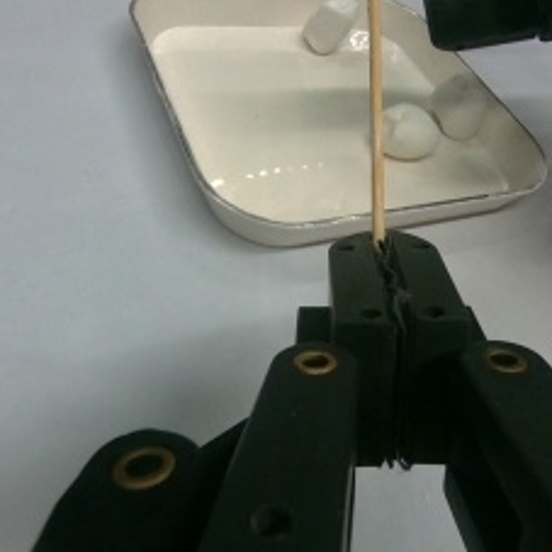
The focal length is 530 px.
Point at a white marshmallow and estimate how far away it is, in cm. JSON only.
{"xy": [329, 23], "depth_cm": 25.8}
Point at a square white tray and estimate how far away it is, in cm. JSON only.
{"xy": [266, 100], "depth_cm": 22.9}
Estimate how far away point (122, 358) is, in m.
0.143
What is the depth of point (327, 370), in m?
0.071
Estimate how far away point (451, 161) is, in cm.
23.6
